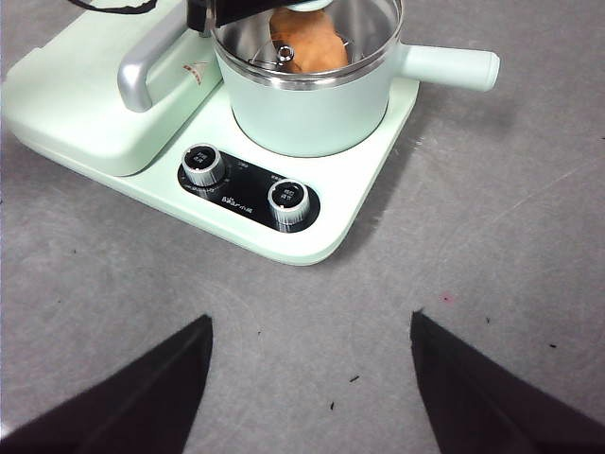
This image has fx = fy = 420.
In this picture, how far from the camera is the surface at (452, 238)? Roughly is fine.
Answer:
402 millimetres.
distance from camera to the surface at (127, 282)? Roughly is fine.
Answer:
393 millimetres.
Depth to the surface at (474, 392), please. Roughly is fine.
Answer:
83 millimetres.
